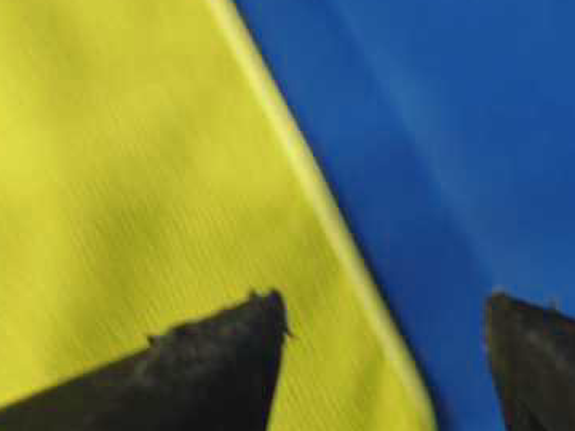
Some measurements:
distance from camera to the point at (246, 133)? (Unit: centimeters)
about 29 centimeters
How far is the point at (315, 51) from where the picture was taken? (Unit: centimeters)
about 30 centimeters
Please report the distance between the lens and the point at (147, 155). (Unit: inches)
about 11 inches
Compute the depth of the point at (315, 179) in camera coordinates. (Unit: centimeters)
about 28 centimeters
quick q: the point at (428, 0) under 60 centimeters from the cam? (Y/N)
Y
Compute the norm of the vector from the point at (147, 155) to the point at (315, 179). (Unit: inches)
about 2 inches
